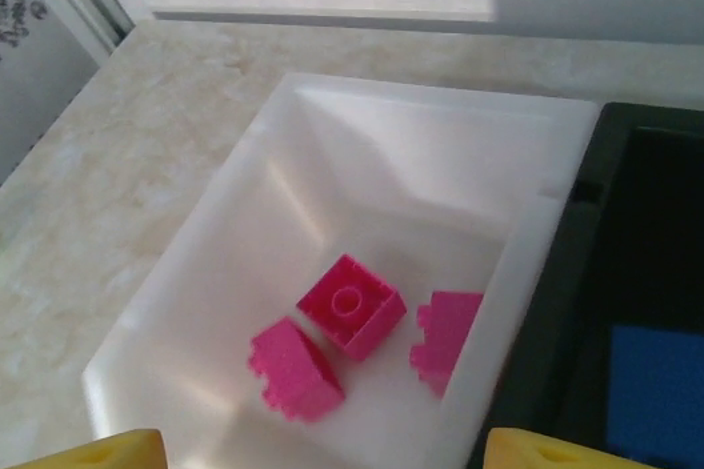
In this picture, the pink lego at (x=356, y=308) is positioned, with respect to the square blue brick at (x=674, y=399), to the left.
from the camera's view, the pink lego at (x=356, y=308) is, relative to the black container at (x=650, y=251), on the left.
The way the pink lego at (x=356, y=308) must go, vertically in the frame, to land at the square blue brick at (x=674, y=399) is down.
